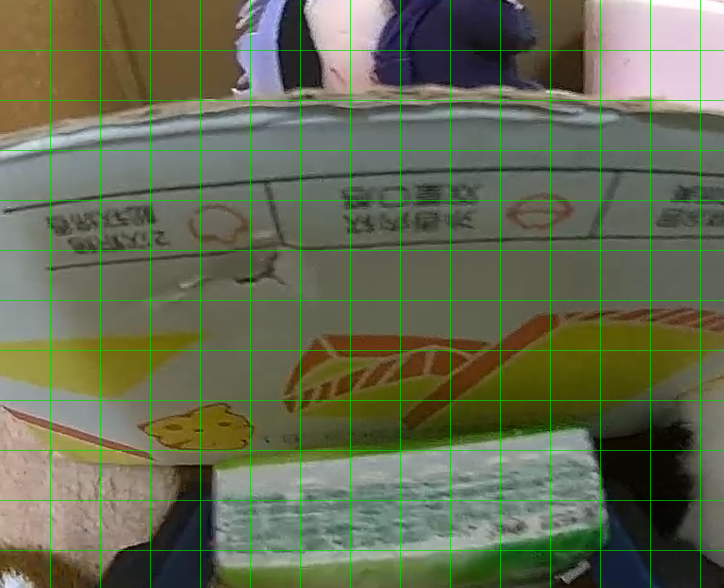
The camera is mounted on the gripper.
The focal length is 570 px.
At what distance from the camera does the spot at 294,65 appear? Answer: 15.6 cm
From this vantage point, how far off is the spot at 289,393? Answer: 10.9 cm
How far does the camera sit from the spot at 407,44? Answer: 13.6 cm
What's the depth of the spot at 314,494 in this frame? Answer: 9.9 cm
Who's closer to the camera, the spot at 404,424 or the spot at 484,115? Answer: The spot at 484,115
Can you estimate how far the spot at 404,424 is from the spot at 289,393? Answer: 2.9 cm
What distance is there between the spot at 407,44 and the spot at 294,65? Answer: 3.7 cm
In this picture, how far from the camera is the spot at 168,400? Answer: 11.0 cm
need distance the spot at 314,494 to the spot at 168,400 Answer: 3.6 cm
